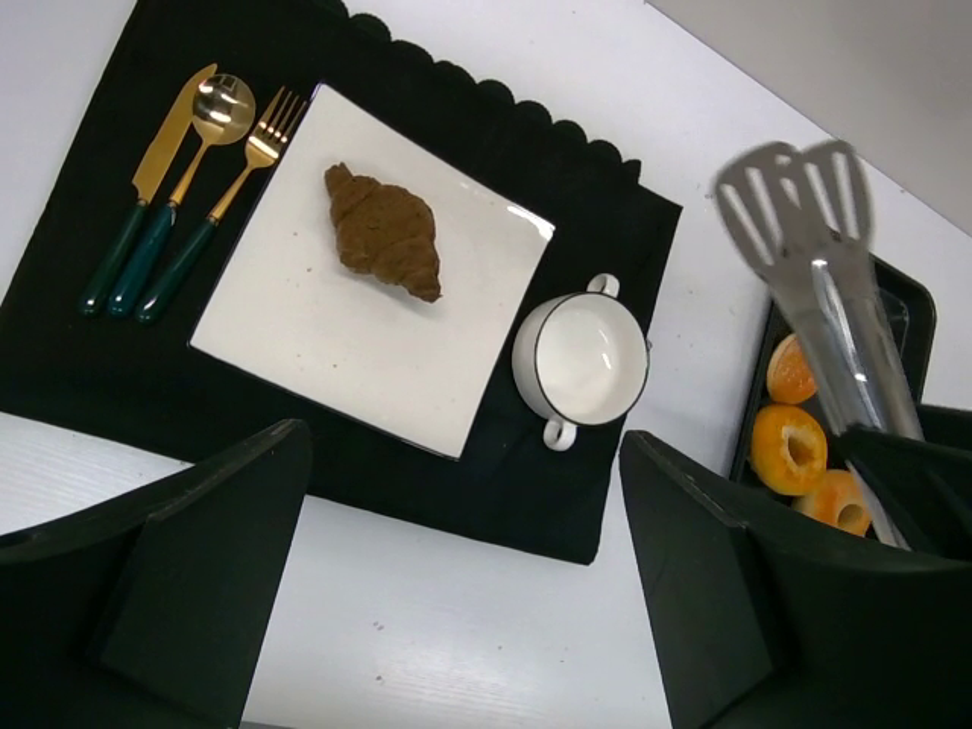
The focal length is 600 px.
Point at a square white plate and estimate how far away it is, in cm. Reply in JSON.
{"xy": [400, 363], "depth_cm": 45.6}
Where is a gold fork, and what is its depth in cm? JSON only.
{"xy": [275, 128], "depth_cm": 42.7}
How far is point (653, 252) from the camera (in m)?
0.555
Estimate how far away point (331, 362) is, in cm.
43.7
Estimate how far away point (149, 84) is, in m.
0.403
